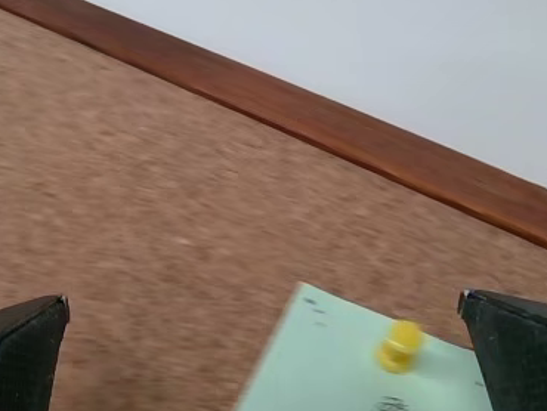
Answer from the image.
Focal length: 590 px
Input: Please tell me the depth of point [521, 380] as seen from the camera. No need to be exact.
Output: Roughly 3 inches.
Input: Range to point [197, 219]? No need to be exact.
Output: Roughly 5 inches.
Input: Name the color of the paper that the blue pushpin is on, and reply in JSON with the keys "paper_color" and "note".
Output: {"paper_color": "light green", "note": "The pushpin is yellow, not blue."}
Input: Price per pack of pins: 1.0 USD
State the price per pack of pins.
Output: 1.0 USD
Input: How far is the yellow pushpin seen at [399, 346] from me, looking through this camera? No need to be exact.
Output: Roughly 4 inches.
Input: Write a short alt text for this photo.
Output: Gripper near pinned paper on a corkboard
Input: point [503, 275] further than 4 inches from cam
Reply YES or NO.
Output: YES.
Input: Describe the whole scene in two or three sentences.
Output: A brown, speckled corkboard with a reddish-brown wooden edge fills most of the view, with a plain pale surface beyond it. A light green sheet of paper with a yellow pushpin on it sits near the bottom. Dark gripper fingertips show at the lower left and right edges, and the image is slightly blurry.
